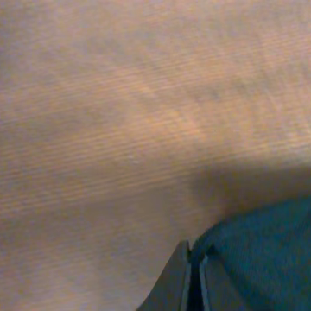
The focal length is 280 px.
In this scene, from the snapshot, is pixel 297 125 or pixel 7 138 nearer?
pixel 297 125

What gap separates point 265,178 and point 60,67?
120 mm

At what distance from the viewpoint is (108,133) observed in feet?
0.481

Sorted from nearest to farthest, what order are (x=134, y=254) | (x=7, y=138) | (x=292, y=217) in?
1. (x=292, y=217)
2. (x=134, y=254)
3. (x=7, y=138)

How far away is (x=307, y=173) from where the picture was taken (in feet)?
0.410

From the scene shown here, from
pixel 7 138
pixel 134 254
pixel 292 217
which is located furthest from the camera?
pixel 7 138

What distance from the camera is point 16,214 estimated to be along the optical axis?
0.493 feet

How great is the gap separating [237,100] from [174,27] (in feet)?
0.168

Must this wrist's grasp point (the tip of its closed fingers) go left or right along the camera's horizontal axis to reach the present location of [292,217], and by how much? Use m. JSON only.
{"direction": "right", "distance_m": 0.046}

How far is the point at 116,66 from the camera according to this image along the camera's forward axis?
0.150 metres

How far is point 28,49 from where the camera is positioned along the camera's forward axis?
6.34 inches

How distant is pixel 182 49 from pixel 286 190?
0.088 meters

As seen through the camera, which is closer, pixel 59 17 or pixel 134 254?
pixel 134 254

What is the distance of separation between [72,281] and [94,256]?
16 millimetres

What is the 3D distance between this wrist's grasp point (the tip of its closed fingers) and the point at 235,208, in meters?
0.044

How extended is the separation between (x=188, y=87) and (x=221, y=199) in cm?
5.8

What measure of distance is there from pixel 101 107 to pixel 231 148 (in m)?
0.069

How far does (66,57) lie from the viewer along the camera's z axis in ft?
0.513

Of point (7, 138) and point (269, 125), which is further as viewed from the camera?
point (7, 138)

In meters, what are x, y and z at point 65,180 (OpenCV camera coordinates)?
(-0.044, 0.012, 0.148)

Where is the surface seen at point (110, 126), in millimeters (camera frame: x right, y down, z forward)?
(-22, -15, 147)

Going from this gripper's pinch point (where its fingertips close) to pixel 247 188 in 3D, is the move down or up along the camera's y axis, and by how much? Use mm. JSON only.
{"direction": "up", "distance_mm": 18}

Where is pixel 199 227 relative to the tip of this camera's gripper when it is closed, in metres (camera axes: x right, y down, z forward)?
(0.007, 0.000, 0.038)

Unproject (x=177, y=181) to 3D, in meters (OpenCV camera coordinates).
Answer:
(0.011, 0.012, 0.137)

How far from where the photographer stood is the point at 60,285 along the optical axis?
141mm

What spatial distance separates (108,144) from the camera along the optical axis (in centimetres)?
14.6

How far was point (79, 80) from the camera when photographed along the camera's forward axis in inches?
6.03
